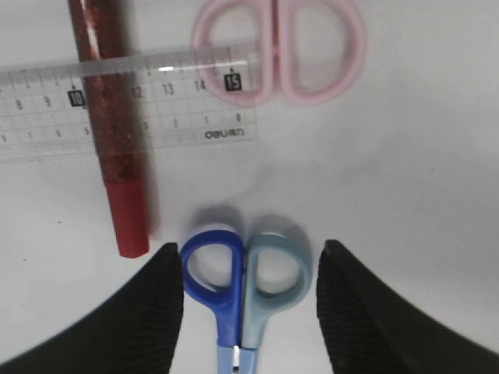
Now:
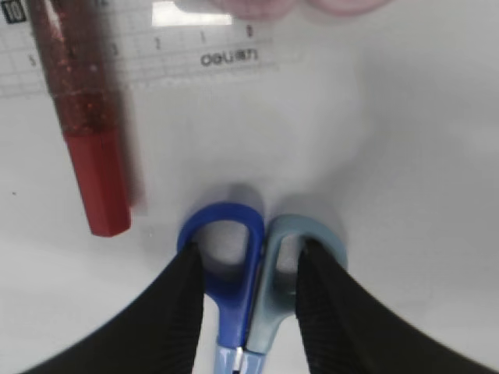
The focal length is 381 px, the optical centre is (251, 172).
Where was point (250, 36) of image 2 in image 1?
[239, 120]
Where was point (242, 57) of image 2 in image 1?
[233, 133]
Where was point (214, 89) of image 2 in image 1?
[215, 150]
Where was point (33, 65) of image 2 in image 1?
[87, 134]
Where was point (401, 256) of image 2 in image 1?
hidden
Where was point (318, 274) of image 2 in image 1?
on the gripper
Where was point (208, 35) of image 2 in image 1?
[210, 119]
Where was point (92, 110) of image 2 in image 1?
[126, 164]
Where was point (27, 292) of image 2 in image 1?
[63, 301]
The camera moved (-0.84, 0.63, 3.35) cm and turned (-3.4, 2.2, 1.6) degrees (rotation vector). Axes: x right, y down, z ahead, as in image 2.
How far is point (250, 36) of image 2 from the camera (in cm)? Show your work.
Match in image 1: (239, 120)
Lens distortion: small
Without the rotation = (239, 120) rotated by (3.4, -2.2, -1.6) degrees = (222, 97)
Parallax in y = 97 - 36 = 61 px
Pixels from centre = 97 - 172 = -75 px
Depth = (focal length * move down - pixels from centre * move ahead) / parallax = (381 * 0.63 - (-75) * 3.35) / 61 = (240.03 - (-251.25)) / 61 = 491.28 / 61 = 8.1 cm
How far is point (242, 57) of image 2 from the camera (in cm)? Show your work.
Match in image 1: (233, 133)
Lens distortion: small
Without the rotation = (233, 133) rotated by (3.4, -2.2, -1.6) degrees = (217, 111)
Parallax in y = 111 - 57 = 54 px
Pixels from centre = 111 - 172 = -61 px
Depth = (focal length * move down - pixels from centre * move ahead) / parallax = (381 * 0.63 - (-61) * 3.35) / 54 = (240.03 - (-204.35)) / 54 = 444.38 / 54 = 8.2 cm
